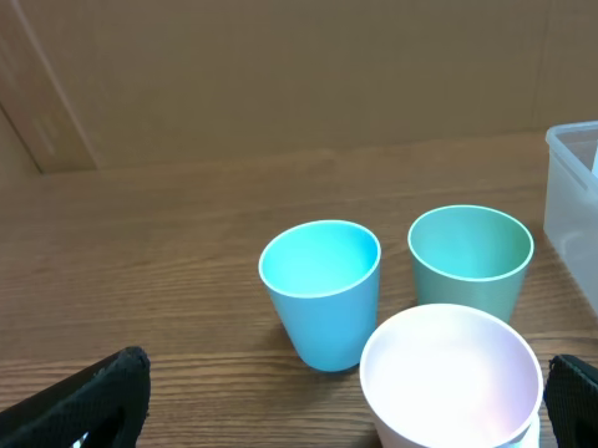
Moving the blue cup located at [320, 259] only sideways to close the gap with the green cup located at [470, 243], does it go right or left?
Right
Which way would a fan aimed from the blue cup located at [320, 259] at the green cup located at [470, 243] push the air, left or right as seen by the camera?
Right
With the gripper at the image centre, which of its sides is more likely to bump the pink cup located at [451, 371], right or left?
Right
